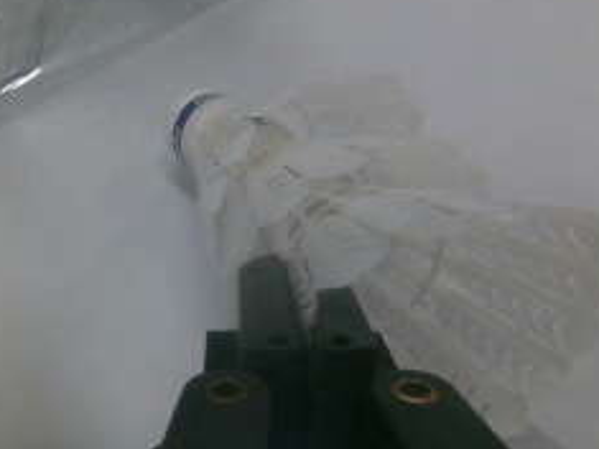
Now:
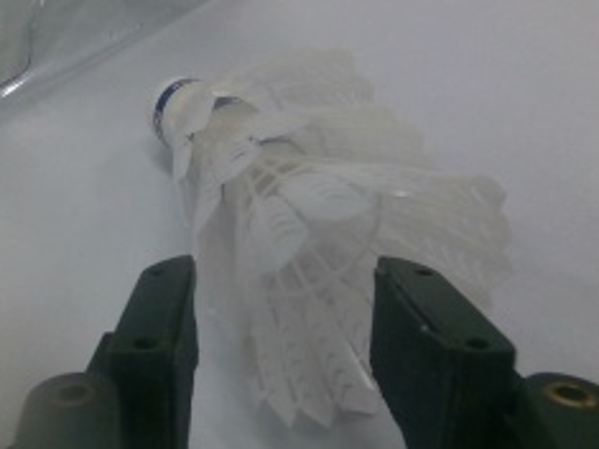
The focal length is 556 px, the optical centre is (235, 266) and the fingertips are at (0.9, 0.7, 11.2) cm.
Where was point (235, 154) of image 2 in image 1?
[274, 179]
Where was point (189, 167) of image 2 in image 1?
[220, 186]
